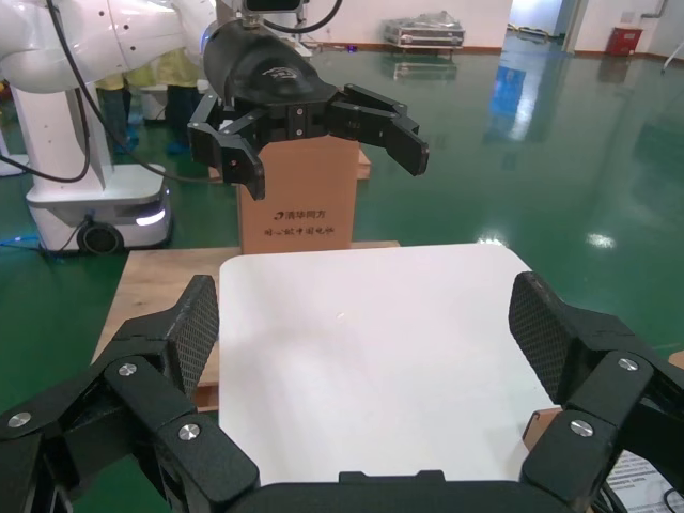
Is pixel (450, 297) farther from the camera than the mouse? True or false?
no mouse visible
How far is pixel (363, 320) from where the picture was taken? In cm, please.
73.9 centimeters
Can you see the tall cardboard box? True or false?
true
